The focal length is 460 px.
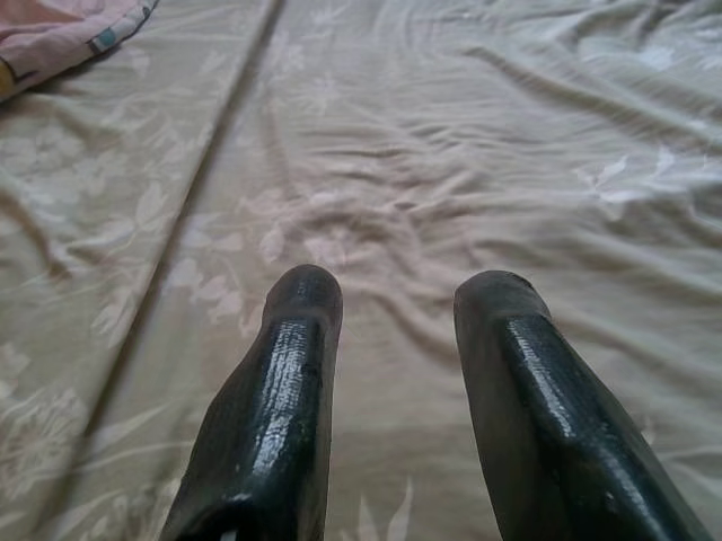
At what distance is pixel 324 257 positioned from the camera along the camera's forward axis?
35.7cm

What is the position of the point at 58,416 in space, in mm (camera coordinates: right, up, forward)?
(-190, -93, 287)

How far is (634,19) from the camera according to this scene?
55.1 cm

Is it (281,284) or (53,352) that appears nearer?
(281,284)

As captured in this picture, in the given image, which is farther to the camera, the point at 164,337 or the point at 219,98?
the point at 219,98

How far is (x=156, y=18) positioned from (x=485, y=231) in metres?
0.550

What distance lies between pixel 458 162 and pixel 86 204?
333 mm

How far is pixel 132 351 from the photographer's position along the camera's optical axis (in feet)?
1.032

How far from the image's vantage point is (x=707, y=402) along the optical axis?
0.874 feet

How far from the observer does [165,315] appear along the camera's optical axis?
0.332 m

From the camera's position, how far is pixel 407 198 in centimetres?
38.9

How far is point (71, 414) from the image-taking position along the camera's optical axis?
0.288 metres

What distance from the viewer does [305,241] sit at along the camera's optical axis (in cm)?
36.8

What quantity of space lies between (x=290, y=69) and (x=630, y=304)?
427mm

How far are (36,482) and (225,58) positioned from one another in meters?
0.472

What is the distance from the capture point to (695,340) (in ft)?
0.950

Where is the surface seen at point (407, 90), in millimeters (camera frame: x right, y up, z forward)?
(52, 192, 491)

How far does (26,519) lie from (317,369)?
0.287 m

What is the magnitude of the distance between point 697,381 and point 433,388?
16.0cm

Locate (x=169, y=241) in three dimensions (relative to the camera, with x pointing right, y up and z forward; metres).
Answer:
(-0.155, 0.023, 0.375)

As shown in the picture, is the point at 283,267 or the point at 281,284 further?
the point at 283,267

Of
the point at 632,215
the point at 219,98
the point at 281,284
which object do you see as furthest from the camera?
the point at 219,98

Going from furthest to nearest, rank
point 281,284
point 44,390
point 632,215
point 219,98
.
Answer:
point 219,98 → point 632,215 → point 44,390 → point 281,284
